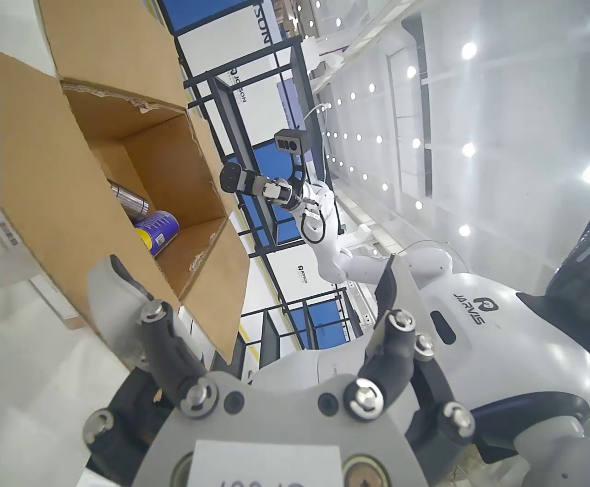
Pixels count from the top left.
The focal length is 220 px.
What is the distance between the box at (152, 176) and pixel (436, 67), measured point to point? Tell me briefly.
roughly 5.88 metres
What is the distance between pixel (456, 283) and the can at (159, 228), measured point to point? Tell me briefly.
roughly 0.58 metres
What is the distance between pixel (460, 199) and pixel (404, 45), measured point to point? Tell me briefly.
roughly 3.40 metres
